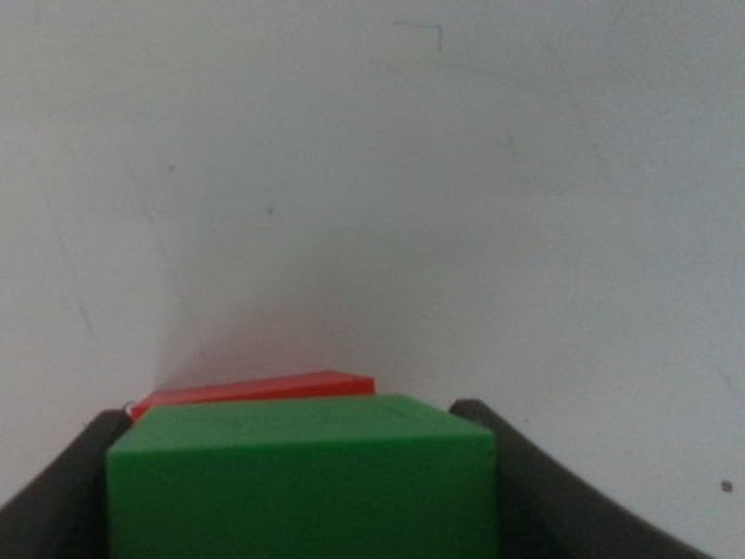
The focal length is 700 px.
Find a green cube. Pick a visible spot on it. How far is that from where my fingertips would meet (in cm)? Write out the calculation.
Where the fingertips would meet: pixel (299, 451), depth ≈ 11.9 cm
Green cube: pixel (323, 479), depth ≈ 8.8 cm
Ahead = object depth - fingertip depth = 8.8 - 11.9 = -3.1 cm
Right of the fingertips ≈ 0.2 cm
Down from the fingertips ≈ -0.4 cm
Distance = sqrt(ahead^2 + right^2 + down^2) = sqrt((-3.1)^2 + 0.2^2 + (-0.4)^2) = 3.1 cm
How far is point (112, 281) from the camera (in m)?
0.19
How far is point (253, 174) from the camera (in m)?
0.19
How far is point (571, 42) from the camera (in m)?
0.20
